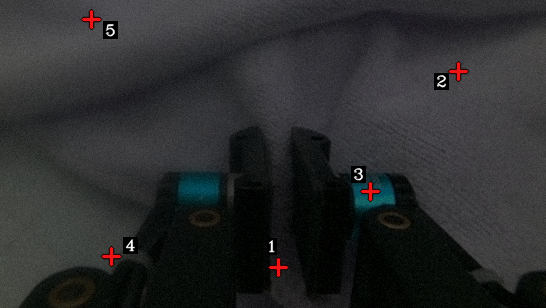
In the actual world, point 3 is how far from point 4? 8 cm
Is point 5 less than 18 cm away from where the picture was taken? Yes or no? yes
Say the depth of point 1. 9 cm
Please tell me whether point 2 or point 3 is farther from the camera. point 2
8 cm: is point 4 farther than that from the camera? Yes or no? yes
